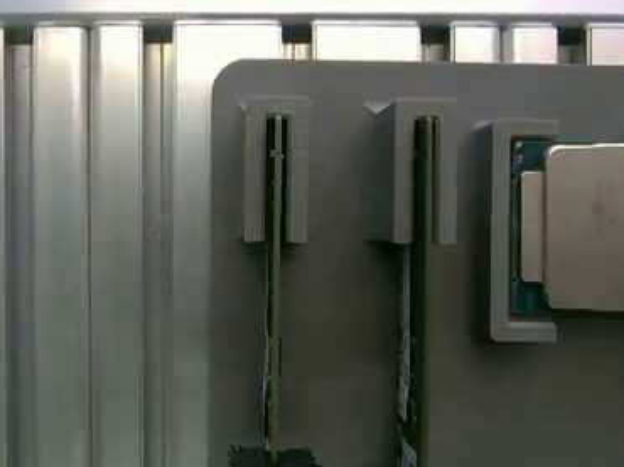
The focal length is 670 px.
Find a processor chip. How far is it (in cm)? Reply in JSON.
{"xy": [614, 228], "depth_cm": 17.0}
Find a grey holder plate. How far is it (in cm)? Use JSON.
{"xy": [344, 385], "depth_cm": 18.2}
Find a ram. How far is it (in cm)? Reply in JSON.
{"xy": [274, 299], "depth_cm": 16.1}
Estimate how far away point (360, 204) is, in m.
0.182
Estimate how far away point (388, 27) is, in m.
0.190
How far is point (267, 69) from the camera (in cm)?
18.5
